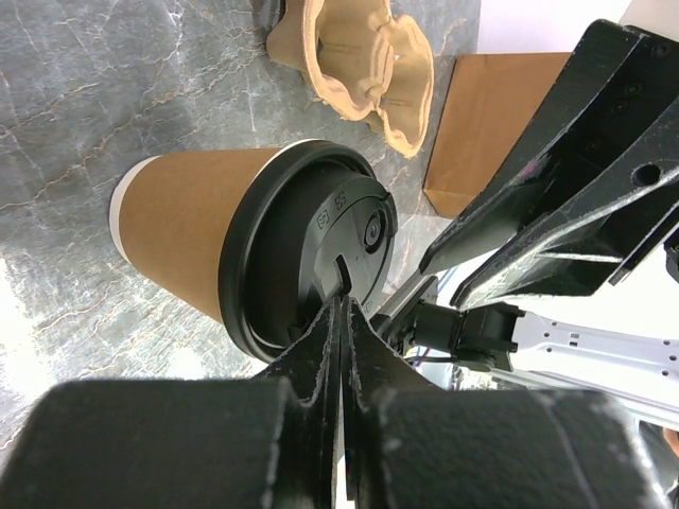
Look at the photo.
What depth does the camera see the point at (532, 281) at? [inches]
The depth is 7.2 inches.
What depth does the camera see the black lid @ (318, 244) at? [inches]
The depth is 5.1 inches.
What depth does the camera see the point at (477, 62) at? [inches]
The depth is 22.5 inches.
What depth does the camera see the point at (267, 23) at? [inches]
The depth is 9.9 inches.
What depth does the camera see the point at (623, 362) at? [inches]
The depth is 17.7 inches.
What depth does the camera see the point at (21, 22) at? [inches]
The depth is 5.8 inches.
